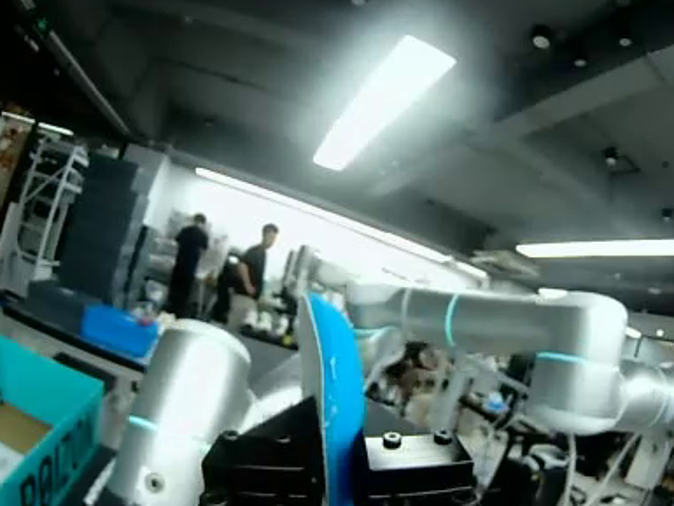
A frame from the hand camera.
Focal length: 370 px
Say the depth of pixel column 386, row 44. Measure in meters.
around 2.333 meters
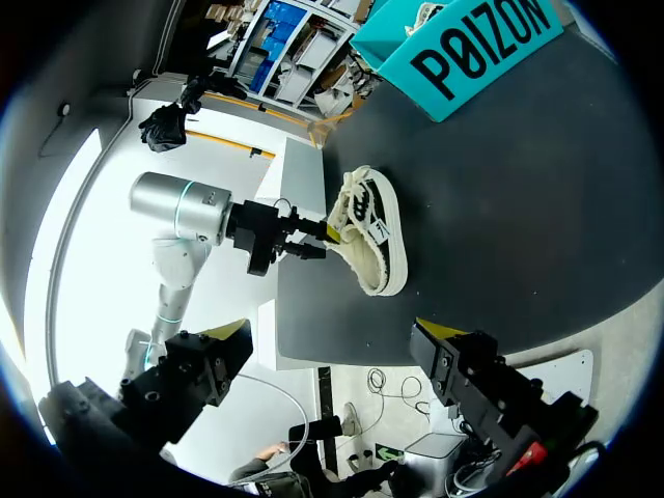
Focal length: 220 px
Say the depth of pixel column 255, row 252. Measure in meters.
around 0.313 meters
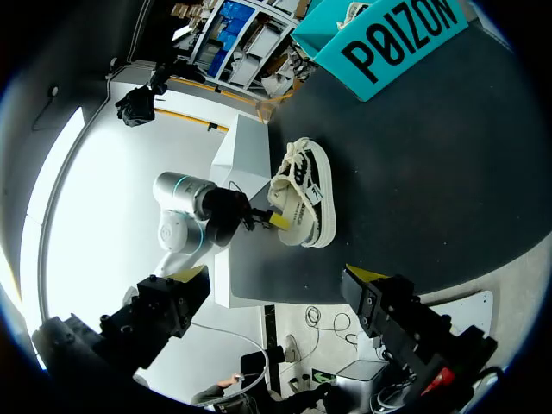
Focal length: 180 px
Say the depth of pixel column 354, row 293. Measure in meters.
around 0.088 meters
